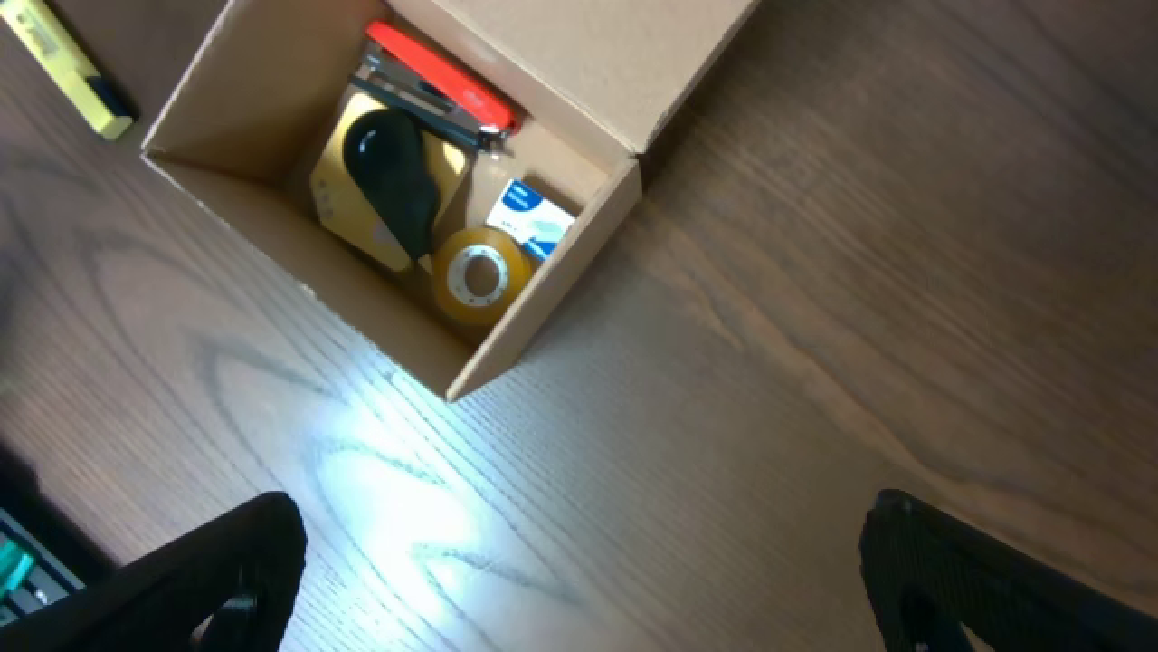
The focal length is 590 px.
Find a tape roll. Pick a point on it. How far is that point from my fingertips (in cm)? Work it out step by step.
Where the fingertips would meet: pixel (572, 539), depth: about 9.5 cm
Tape roll: pixel (480, 247), depth: about 33.4 cm
Forward = object depth - fingertip depth = 33.4 - 9.5 = 23.9 cm
Right of the fingertips: about -5.3 cm
Down from the fingertips: about -7.8 cm
Distance = sqrt(forward^2 + right^2 + down^2) = sqrt(23.9^2 + (-5.3)^2 + (-7.8)^2) = 25.7 cm
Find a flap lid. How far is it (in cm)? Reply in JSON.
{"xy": [621, 53], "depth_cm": 23.5}
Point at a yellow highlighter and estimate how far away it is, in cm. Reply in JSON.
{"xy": [91, 93], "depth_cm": 36.6}
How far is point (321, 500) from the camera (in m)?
0.38
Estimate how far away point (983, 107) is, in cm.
31.0
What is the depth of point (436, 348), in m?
0.31
